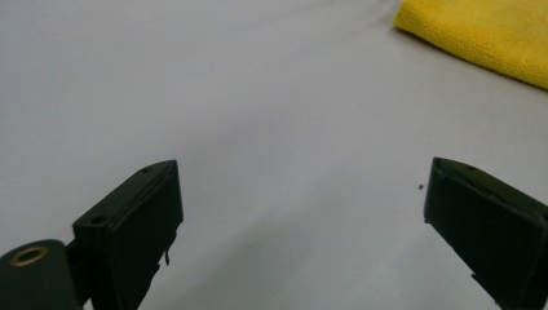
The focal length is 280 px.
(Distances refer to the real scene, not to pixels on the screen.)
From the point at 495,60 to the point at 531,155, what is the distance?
0.288 feet

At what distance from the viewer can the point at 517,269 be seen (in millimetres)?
62

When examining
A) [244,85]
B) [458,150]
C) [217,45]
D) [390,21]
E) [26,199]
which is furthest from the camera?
[390,21]

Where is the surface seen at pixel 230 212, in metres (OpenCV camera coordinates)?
(-0.022, 0.030, 0.143)

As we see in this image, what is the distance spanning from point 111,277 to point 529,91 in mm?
283

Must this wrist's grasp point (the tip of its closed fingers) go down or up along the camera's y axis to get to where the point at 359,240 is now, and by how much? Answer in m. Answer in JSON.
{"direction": "down", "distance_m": 0.035}

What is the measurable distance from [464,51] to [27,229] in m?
0.312

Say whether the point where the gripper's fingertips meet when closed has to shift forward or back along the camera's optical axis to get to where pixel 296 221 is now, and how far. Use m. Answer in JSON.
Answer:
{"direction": "forward", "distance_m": 0.029}

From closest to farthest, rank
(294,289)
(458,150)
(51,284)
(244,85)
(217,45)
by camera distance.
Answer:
(51,284) → (294,289) → (458,150) → (244,85) → (217,45)

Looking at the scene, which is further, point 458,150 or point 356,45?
point 356,45

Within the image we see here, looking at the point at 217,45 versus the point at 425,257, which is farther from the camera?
the point at 217,45

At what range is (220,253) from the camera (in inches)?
5.11

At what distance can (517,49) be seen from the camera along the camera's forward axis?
219 millimetres

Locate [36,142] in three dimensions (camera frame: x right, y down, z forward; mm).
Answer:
(-140, -7, 165)

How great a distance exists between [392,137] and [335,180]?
52 millimetres

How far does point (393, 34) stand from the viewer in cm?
25.2

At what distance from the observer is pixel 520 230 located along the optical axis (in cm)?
6.1

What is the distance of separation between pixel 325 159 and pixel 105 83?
0.163 meters

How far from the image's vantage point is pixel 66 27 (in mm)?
240

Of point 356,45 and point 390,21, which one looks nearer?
point 356,45

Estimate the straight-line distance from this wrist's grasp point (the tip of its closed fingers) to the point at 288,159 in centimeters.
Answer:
5.1

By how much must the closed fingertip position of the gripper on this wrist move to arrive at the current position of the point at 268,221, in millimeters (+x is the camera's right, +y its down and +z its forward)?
(-13, 27, 28)

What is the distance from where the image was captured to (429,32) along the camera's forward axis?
9.10 inches

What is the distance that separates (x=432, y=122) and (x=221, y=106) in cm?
14.2

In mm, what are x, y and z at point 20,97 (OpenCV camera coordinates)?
(-170, -39, 187)

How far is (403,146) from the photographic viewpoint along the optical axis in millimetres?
173

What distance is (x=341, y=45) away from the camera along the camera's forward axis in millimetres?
238
